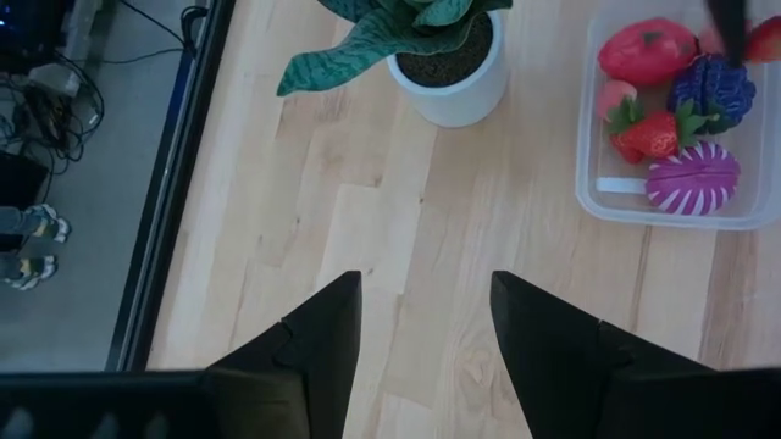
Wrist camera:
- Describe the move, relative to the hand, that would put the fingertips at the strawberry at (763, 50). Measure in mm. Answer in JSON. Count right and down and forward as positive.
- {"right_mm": 204, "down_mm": -72, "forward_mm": 153}
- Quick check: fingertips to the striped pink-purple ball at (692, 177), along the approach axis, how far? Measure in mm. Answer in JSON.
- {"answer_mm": 172}
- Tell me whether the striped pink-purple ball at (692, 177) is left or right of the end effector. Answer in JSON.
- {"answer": "right"}
